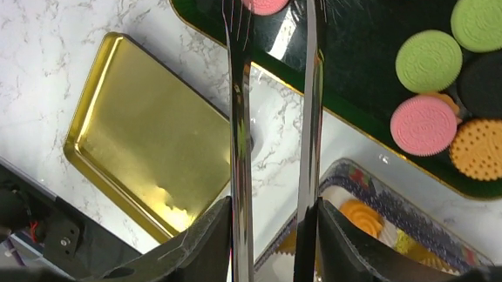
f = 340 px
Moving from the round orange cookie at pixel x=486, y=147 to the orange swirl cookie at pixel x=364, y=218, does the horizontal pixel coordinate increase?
No

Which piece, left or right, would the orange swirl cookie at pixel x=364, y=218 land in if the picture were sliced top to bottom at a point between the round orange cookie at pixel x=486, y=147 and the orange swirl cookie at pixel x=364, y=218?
Left

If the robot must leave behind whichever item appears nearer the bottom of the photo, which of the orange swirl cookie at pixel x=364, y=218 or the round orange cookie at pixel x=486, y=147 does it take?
The round orange cookie

